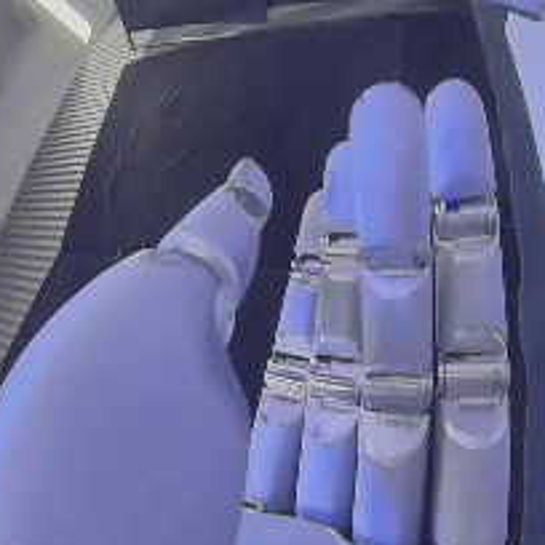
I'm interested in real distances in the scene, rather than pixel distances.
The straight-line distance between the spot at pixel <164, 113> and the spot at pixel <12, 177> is 81 cm.
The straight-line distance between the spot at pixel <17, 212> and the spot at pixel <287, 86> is 110 cm.
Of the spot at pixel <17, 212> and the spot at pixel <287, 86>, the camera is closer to the spot at pixel <287, 86>.
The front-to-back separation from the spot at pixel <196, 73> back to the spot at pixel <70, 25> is 32 cm.
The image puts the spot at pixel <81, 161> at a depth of 118 cm.
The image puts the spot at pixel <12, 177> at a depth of 132 cm.
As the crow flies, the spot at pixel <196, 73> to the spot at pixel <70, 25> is 92 cm.
